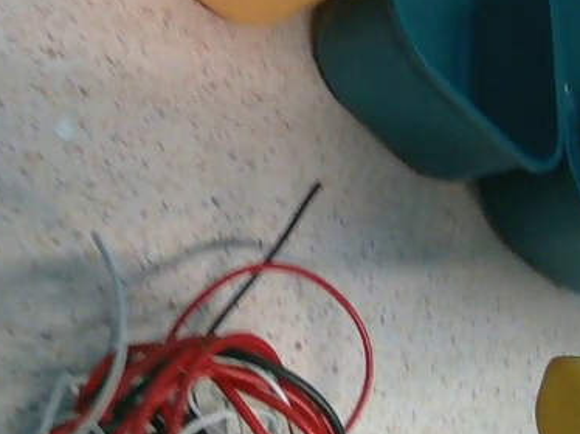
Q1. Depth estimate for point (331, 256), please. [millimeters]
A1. 306 millimeters.

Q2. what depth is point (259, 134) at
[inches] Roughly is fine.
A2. 12 inches.

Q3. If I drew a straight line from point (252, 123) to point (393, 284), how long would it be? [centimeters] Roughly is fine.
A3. 12 centimeters.

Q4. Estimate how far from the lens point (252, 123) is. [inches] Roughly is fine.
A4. 12 inches.

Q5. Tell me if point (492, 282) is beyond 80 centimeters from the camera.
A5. No.

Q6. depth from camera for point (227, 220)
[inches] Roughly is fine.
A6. 10 inches.

